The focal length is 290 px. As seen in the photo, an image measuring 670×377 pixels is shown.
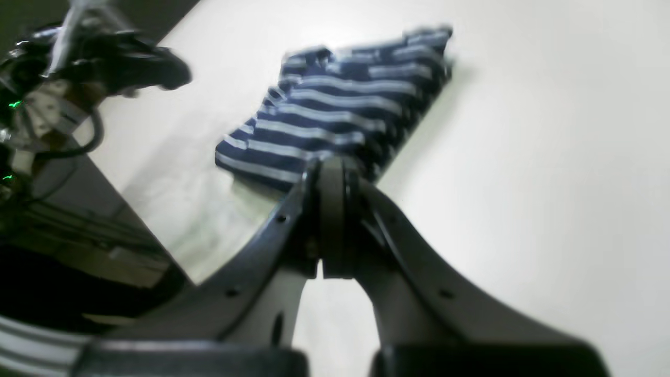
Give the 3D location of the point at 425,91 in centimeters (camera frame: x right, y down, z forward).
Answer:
(10.2, -11.0, 32.6)

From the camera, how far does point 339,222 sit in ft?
0.304

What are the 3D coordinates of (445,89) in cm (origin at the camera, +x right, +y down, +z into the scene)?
(12.8, -11.6, 33.6)

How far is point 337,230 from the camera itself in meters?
0.093

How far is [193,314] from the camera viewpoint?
5.2 cm

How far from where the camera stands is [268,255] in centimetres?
7.0

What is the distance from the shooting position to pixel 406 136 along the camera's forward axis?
322mm

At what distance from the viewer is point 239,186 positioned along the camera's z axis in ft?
1.288

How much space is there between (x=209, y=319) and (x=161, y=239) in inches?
16.71

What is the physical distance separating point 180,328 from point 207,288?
1.2 centimetres

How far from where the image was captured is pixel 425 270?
0.064 m

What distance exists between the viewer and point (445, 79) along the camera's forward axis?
335 millimetres

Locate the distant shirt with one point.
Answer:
[339, 105]
